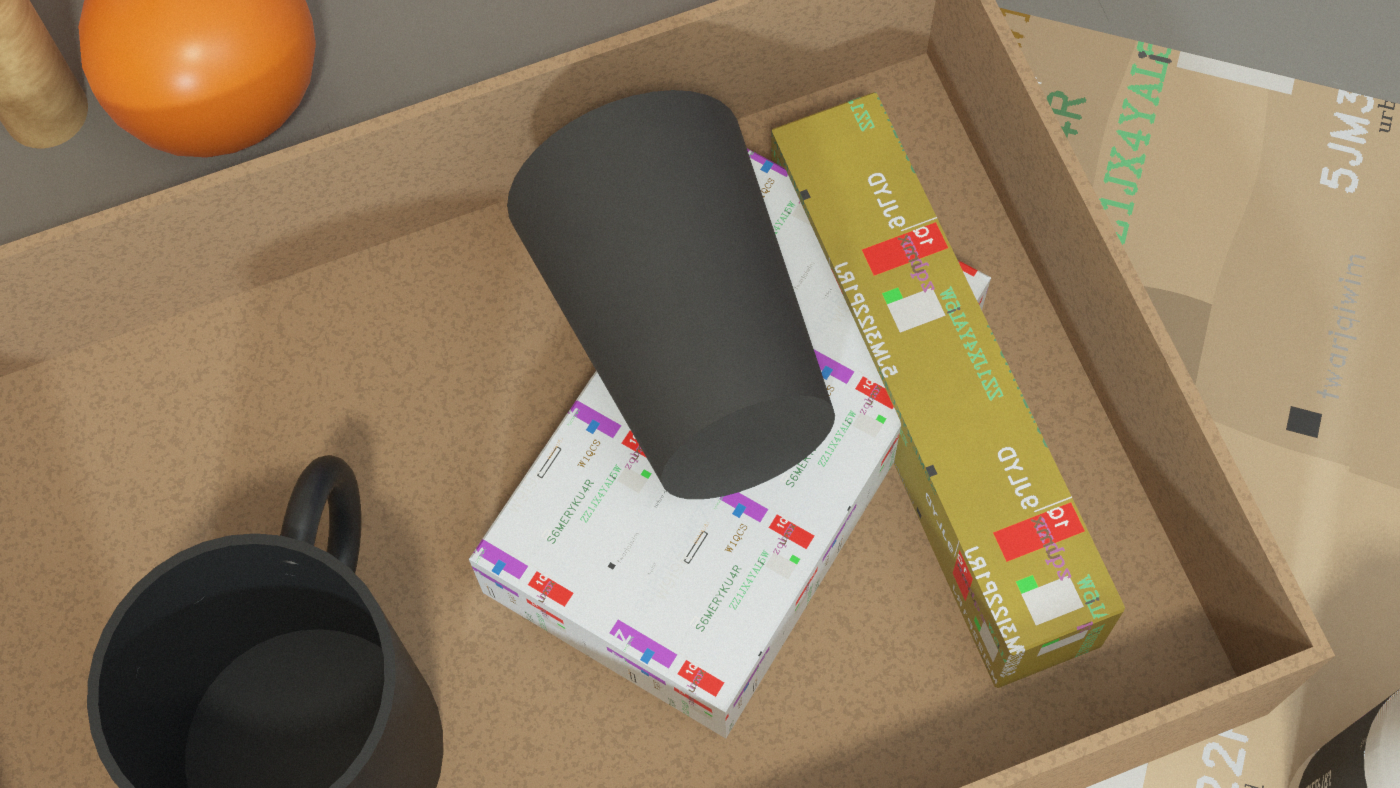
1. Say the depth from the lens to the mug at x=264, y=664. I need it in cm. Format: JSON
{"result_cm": 62.6}
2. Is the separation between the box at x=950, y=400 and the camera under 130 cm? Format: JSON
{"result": true}
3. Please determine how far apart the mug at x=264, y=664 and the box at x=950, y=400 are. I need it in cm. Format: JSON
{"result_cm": 22.9}
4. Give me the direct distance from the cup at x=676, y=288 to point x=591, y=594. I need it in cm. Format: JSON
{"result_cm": 9.7}
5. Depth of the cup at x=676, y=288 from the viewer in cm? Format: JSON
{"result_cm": 57.3}
